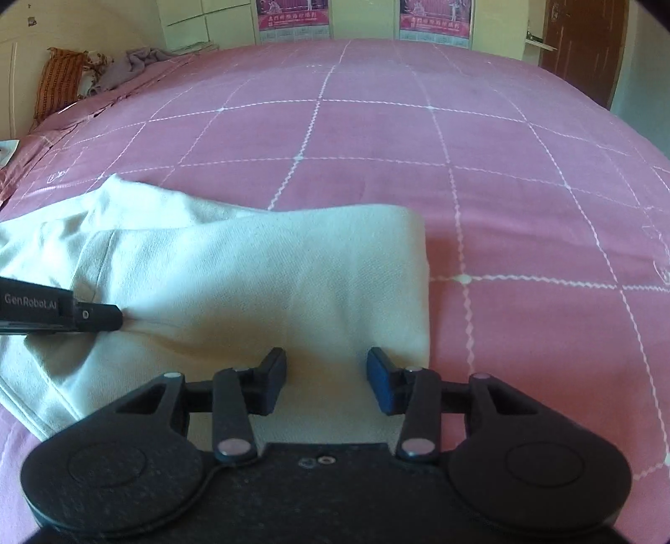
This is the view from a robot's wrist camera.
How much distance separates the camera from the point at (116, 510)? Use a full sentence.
From where the picture was taken, the point at (116, 510) is about 32 millimetres away.
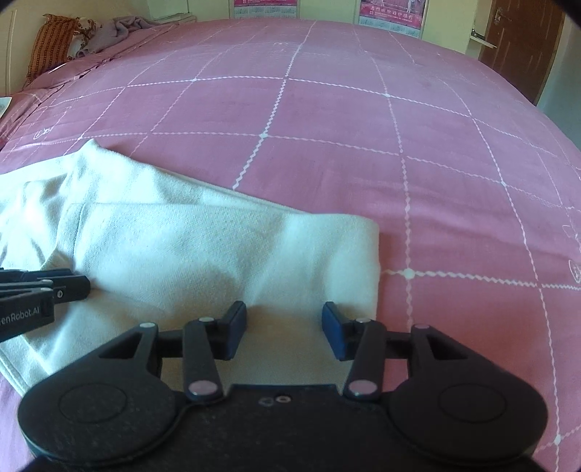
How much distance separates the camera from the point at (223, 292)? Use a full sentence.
From where the picture was taken, the point at (223, 292) is about 166 millimetres away.
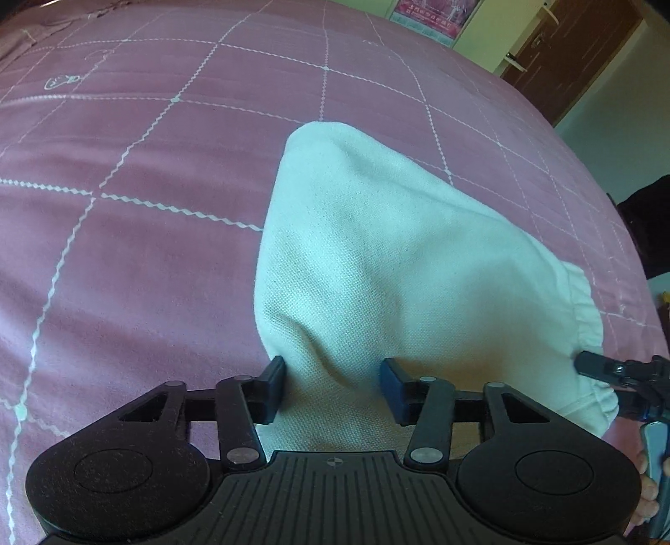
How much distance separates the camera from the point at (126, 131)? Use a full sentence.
From where the picture was taken, the point at (126, 131) is about 204 millimetres away.
